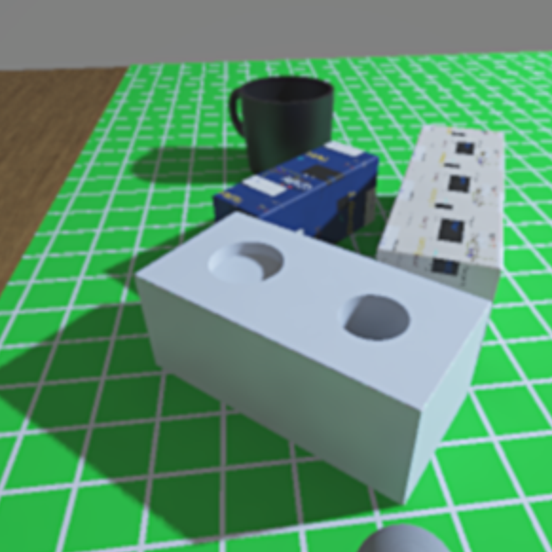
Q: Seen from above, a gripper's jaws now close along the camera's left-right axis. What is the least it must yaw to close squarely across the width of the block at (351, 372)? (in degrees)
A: 51°
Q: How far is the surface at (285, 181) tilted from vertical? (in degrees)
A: 90°
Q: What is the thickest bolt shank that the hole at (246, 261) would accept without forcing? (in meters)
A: 0.039 m
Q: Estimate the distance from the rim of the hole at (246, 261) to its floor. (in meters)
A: 0.008 m
